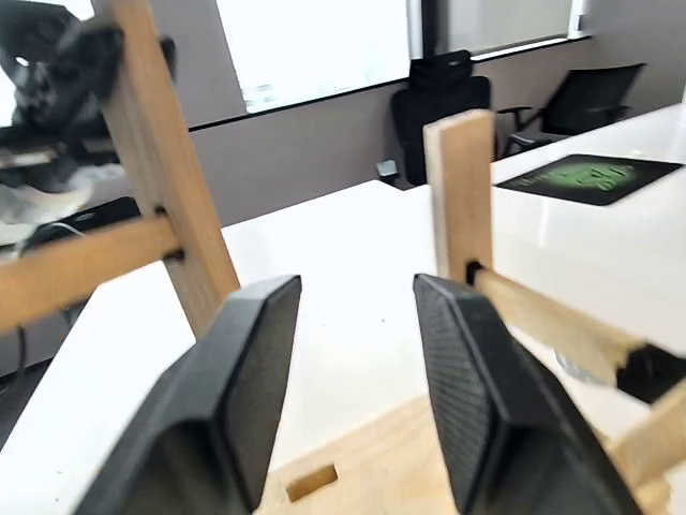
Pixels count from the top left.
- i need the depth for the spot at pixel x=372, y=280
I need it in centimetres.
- The camera's distance to the spot at pixel x=372, y=280 comes out to 48.3 cm.
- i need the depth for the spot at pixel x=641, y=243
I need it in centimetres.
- The camera's distance to the spot at pixel x=641, y=243 comes out to 43.4 cm.
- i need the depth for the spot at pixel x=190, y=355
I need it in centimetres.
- The camera's distance to the spot at pixel x=190, y=355 comes out to 6.3 cm.
